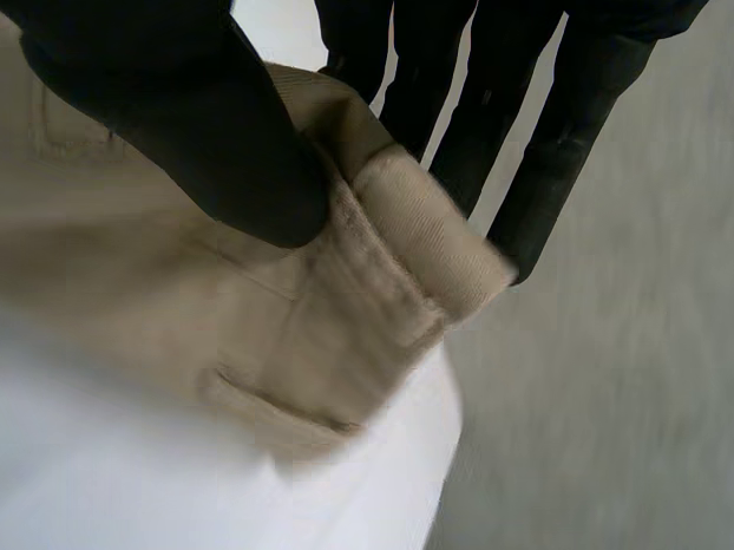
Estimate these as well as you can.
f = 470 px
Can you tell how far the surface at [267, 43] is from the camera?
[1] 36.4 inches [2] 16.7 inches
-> [2] 16.7 inches
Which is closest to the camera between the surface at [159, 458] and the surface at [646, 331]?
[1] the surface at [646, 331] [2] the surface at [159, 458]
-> [2] the surface at [159, 458]
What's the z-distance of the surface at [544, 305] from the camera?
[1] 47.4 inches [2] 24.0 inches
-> [2] 24.0 inches
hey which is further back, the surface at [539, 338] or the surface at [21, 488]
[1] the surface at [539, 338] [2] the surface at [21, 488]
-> [1] the surface at [539, 338]
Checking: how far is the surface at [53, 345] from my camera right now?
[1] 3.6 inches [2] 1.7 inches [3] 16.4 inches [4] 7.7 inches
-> [4] 7.7 inches
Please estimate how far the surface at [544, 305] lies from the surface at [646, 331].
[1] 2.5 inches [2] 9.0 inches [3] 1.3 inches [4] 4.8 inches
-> [4] 4.8 inches
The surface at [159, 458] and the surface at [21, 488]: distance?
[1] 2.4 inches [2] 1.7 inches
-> [1] 2.4 inches
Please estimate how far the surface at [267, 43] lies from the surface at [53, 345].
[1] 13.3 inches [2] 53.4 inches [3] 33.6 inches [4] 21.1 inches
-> [1] 13.3 inches
